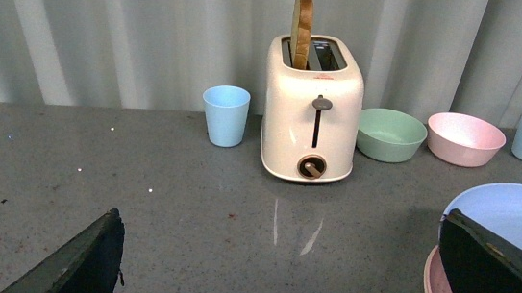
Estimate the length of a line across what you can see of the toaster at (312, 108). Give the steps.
True size ≈ 12.6 cm
Edges: (265, 105), (359, 112)
Size in the image = √((359 − 265)² + (112 − 105)²) = 94 px
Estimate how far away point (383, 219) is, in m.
0.516
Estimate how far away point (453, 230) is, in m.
0.094
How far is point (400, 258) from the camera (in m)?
0.457
